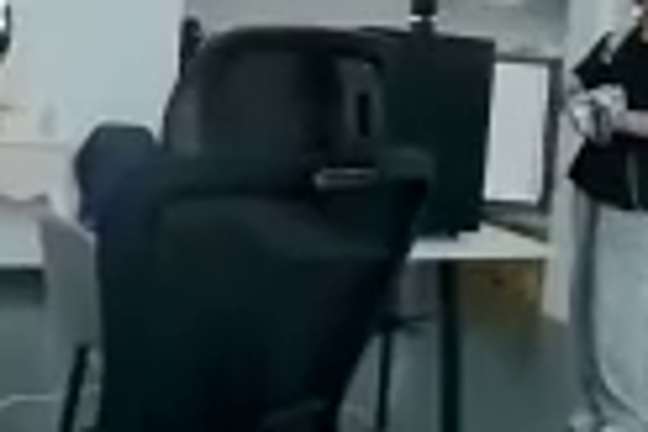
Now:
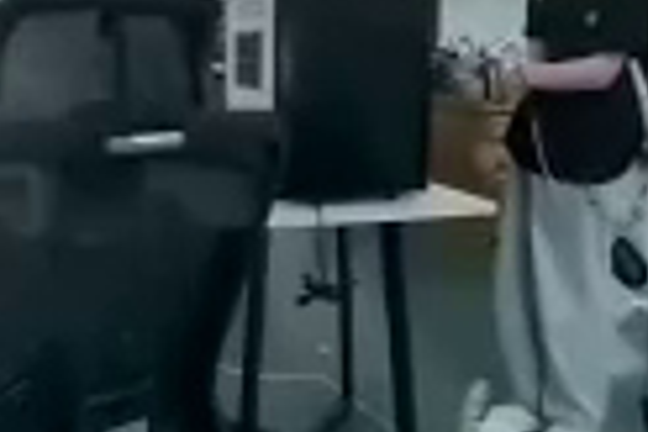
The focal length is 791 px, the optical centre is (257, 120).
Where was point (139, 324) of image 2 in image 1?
[301, 349]
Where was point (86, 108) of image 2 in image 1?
[292, 143]
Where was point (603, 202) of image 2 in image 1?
[643, 250]
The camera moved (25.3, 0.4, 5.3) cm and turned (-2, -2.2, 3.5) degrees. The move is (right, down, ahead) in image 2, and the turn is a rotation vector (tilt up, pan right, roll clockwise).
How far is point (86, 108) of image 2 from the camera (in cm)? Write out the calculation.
Match in image 1: (292, 143)
Lens distortion: small
Corrected for the turn = (292, 143) rotated by (2, 2.2, -3.5) degrees = (323, 112)
Parallax in x = 323 - 86 = 237 px
Pixels from centre = 323 - 257 = 66 px
Depth = (focal length × move right - pixels from centre × move ahead) / parallax = (791 × 25.3 - 66 × 5.3) / 237 = (20012.3 - 349.8) / 237 = 19662.5 / 237 = 83.0 cm
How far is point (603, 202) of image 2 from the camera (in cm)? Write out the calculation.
Match in image 1: (643, 250)
Lens distortion: too large to triangulate
Depth by eye ≈ 188.6 cm
